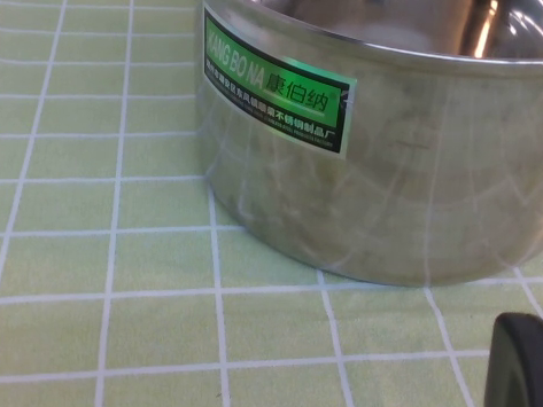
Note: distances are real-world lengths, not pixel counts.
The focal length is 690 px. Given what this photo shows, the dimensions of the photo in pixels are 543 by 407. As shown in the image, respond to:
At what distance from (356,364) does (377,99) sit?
0.116m

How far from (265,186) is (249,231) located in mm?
42

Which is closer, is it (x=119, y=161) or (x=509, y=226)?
(x=509, y=226)

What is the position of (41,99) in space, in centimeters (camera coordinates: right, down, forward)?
(-14.6, -6.7, 44.2)

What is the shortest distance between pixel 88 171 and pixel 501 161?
0.223 meters

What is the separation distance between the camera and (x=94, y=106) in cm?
44.0

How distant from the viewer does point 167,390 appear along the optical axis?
287 millimetres

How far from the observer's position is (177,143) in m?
0.416

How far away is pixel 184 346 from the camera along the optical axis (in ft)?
0.995

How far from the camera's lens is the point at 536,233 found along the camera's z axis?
0.334 m

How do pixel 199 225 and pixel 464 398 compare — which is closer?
pixel 464 398

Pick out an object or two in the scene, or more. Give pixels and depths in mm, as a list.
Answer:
- pot (417,110): 262 mm

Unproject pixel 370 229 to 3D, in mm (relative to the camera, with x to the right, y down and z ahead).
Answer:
(44, 12, 312)

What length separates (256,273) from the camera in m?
0.339

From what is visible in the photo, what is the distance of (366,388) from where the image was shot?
0.293 metres

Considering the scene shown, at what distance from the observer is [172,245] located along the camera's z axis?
1.147 ft

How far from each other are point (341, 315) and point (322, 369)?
32 millimetres
